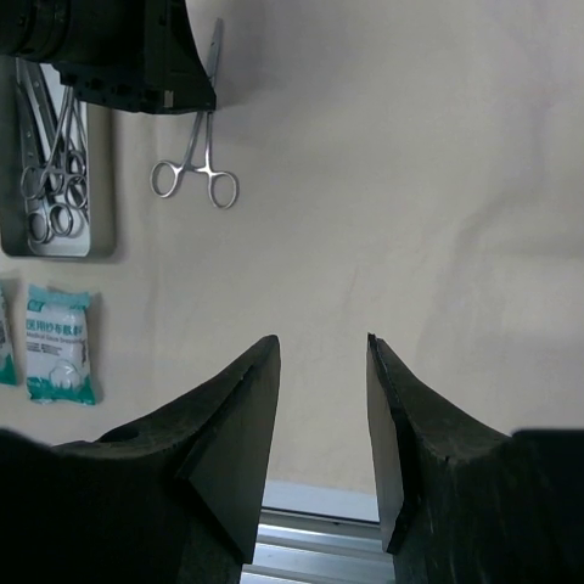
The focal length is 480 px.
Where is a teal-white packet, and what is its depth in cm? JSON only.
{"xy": [56, 323], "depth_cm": 39.0}
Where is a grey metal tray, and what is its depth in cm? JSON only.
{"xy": [94, 240], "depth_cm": 37.8}
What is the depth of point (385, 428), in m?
0.10
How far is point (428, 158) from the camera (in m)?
0.34
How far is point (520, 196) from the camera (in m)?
0.33
